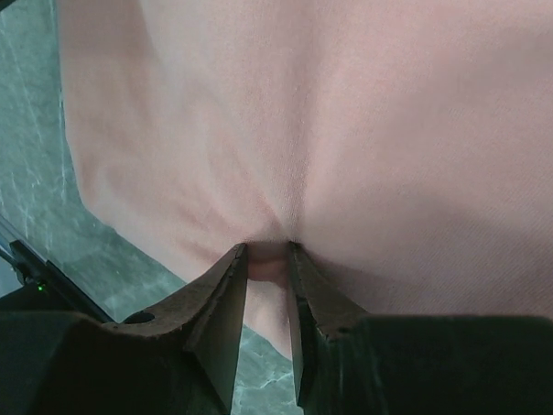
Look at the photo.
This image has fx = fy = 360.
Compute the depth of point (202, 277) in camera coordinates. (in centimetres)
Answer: around 11 cm
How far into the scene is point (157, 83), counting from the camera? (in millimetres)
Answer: around 166 mm
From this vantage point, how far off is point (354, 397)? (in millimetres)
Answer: around 40 mm
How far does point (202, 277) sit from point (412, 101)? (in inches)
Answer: around 3 in
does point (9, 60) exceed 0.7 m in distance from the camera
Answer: no
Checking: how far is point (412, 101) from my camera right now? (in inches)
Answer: around 4 in
